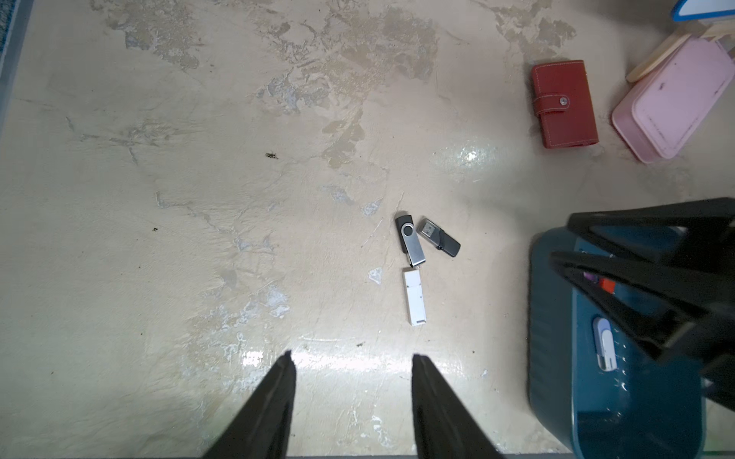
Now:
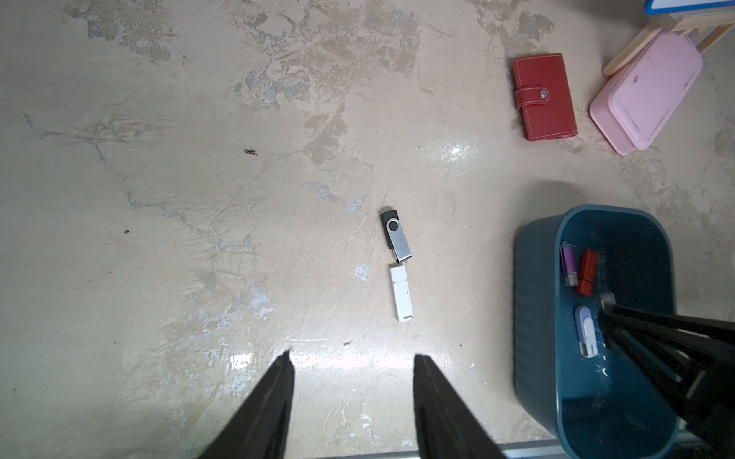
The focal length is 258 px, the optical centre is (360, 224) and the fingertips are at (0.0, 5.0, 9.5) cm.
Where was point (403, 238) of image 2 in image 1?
[417, 243]
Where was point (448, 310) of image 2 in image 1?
[461, 316]
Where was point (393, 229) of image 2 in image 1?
[408, 233]
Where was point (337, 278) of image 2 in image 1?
[351, 280]
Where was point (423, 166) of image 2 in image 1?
[438, 172]
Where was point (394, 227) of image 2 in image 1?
[409, 232]
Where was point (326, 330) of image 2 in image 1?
[340, 331]
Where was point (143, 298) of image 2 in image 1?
[168, 292]
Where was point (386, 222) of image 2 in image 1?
[400, 226]
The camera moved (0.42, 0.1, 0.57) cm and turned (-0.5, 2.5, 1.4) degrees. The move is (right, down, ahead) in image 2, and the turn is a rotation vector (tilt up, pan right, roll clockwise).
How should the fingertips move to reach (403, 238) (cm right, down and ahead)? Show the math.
In image 1: (417, 243)
Lens distortion: small
Corrected for the turn = (417, 243) rotated by (0.5, -2.5, -1.4) degrees = (406, 239)
Shift in x = 406 - 403 = 3 px, too small to triangulate
Depth by eye ≈ 28.4 cm
Right of the camera = (x - centre x) * depth / focal length = (403 - 360) * 28.4 / 258 = 4.7 cm
Down from the camera = (y - centre y) * depth / focal length = (238 - 224) * 28.4 / 258 = 1.5 cm
From the fingertips = (right, down, depth) - fingertips = (4.7, 1.5, 28.4) - (0.0, 5.0, 9.5) = (4.7, -3.5, 18.9) cm
Between the fingers? no
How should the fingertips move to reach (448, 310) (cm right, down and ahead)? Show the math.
In image 1: (461, 316)
Lens distortion: small
Corrected for the turn = (461, 316) rotated by (0.5, -2.5, -1.4) degrees = (450, 310)
Shift in x = 450 - 448 = 2 px, too small to triangulate
Depth by eye ≈ 29.8 cm
Right of the camera ≈ 10.2 cm
Down from the camera ≈ 9.4 cm
From the fingertips = (right, down, depth) - fingertips = (10.2, 9.4, 29.8) - (0.0, 5.0, 9.5) = (10.2, 4.4, 20.3) cm
Between the fingers? no
